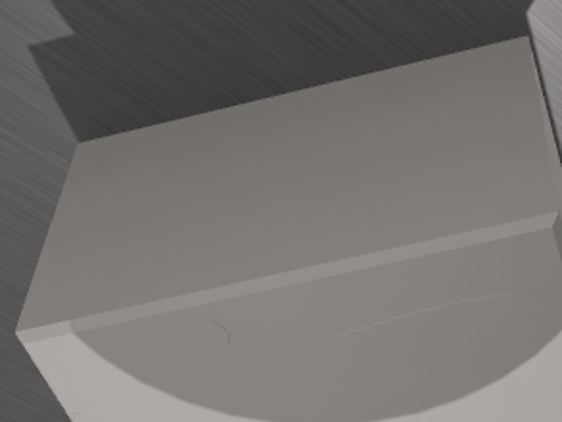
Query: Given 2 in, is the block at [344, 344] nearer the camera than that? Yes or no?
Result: No.
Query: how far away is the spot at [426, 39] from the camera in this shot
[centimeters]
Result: About 14.4 cm.
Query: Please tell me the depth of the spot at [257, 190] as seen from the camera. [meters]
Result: About 0.136 m.
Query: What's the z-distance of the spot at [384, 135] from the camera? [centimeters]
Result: About 13.6 cm.
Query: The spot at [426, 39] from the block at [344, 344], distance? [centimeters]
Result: About 3.8 cm.
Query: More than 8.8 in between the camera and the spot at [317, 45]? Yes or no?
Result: No.
